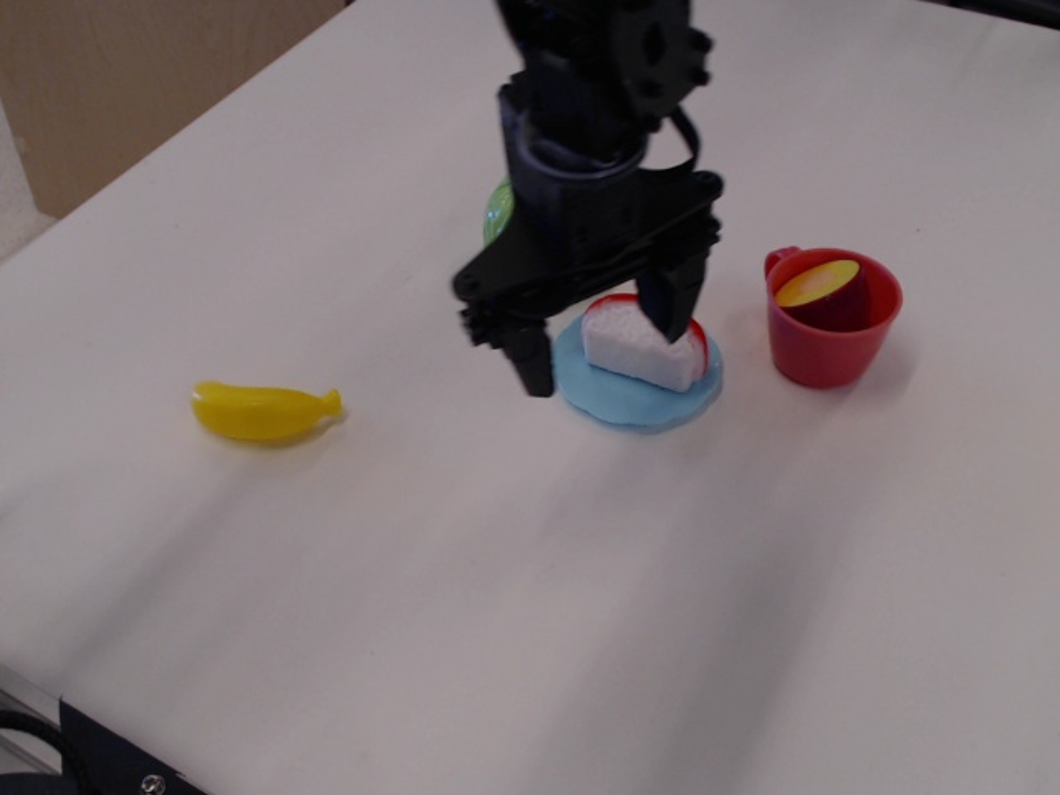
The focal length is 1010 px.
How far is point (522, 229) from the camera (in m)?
0.343
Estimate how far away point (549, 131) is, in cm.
29.6
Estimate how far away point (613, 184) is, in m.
0.310
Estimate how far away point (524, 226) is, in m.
0.344
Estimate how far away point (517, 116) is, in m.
0.312
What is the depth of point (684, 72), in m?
0.285
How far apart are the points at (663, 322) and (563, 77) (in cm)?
13.6
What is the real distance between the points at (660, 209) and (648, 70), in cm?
7.9
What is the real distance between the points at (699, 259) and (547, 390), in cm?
7.5
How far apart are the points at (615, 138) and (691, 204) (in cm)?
6.2
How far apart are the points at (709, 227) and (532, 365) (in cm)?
8.0
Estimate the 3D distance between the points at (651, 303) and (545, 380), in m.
0.055
